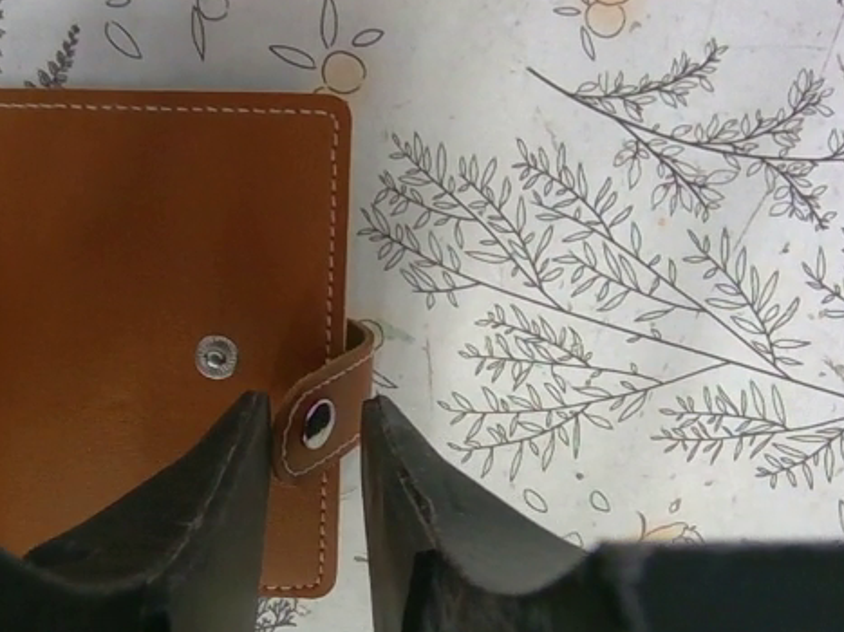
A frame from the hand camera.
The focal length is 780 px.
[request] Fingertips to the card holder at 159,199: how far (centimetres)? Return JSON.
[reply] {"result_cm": 5.1}
